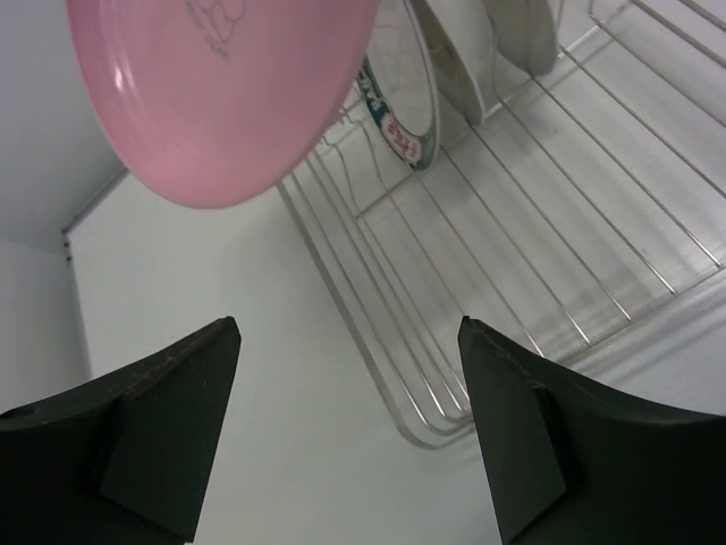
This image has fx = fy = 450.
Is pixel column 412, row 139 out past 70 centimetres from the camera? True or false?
False.
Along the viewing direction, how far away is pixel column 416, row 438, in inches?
13.7
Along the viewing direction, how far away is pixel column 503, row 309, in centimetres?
34.3
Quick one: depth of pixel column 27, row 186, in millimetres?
657
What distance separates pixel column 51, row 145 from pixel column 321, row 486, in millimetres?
601
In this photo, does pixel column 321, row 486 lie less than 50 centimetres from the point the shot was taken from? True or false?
True.
